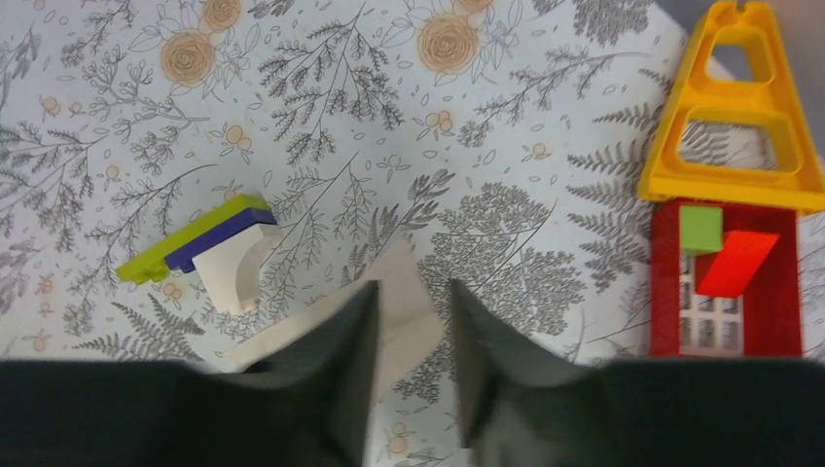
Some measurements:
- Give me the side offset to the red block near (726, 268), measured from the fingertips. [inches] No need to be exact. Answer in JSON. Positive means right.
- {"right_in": 7}
